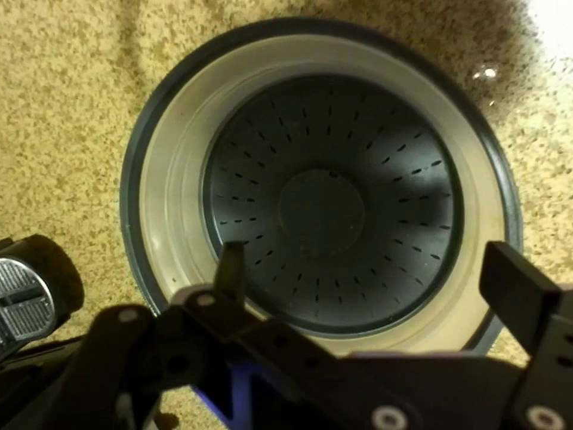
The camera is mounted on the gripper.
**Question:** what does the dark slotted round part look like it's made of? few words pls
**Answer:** Dark plastic, by the look of it

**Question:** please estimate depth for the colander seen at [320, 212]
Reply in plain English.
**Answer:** 347 mm, roughly.

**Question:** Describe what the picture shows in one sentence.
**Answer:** A gripper's dark jaws reach over a round container with a dark, slotted basket-like bottom, sitting on a speckled tan surface.

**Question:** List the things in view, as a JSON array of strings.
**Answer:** ["round container with a dark rim", "dark slotted basket", "speckled countertop", "black object with a ridged grey oval part", "black gripper jaws"]

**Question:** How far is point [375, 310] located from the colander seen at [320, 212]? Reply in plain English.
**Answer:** It comes to 93 mm.

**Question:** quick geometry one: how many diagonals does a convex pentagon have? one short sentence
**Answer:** A convex pentagon has five diagonals.

